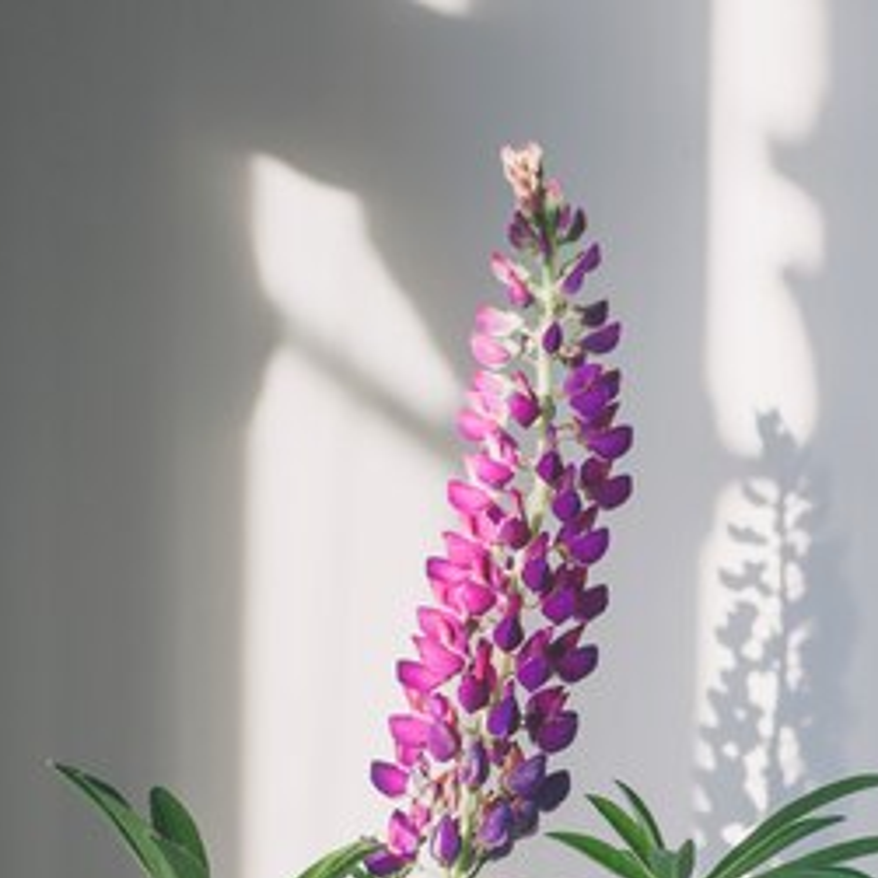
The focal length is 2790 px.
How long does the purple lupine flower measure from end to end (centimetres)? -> 24.9
